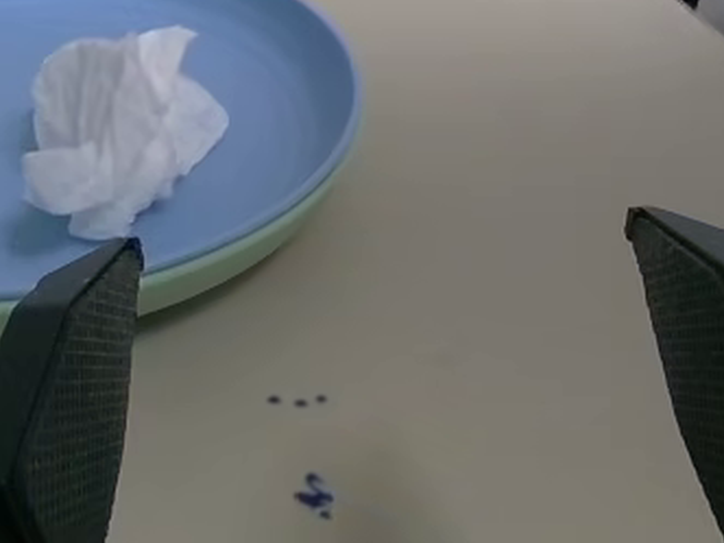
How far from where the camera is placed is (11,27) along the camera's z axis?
310 mm

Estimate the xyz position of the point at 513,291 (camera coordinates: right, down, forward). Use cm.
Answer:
(4.5, 0.5, 25.9)

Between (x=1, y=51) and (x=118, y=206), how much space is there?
0.377 ft

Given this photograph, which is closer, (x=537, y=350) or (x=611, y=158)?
(x=537, y=350)

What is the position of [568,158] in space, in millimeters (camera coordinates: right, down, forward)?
(76, -42, 318)

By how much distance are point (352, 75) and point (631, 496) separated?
0.14 m

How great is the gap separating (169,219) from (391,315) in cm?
7.0

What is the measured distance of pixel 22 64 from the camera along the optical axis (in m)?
0.30

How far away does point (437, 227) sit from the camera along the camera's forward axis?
0.28m

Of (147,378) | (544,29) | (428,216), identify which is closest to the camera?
(147,378)

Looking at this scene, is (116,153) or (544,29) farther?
(544,29)

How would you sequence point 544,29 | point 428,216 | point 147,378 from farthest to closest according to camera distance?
point 544,29 > point 428,216 > point 147,378

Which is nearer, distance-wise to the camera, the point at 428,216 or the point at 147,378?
the point at 147,378

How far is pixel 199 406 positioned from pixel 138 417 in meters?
0.01

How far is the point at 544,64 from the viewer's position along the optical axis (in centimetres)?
36.9

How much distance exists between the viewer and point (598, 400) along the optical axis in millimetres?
231

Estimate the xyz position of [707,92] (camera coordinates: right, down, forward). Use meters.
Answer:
(0.145, -0.075, 0.360)

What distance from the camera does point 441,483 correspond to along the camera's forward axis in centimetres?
20.4

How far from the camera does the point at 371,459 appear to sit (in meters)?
0.21

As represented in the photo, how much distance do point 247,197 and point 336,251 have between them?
3.3 centimetres

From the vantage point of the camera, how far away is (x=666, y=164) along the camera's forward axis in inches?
12.60

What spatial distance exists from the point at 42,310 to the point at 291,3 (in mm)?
219

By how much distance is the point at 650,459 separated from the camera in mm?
218
